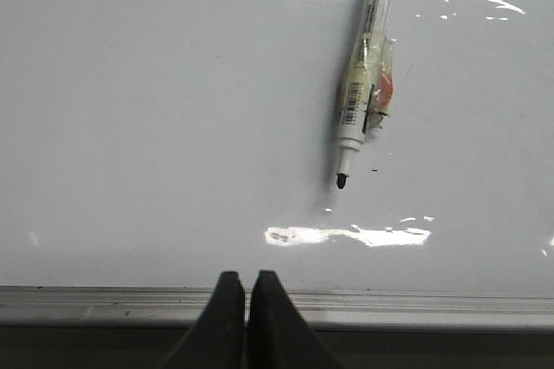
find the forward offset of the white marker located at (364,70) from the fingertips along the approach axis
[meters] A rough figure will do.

Still 0.16 m.

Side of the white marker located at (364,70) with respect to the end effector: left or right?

The white marker located at (364,70)? right.

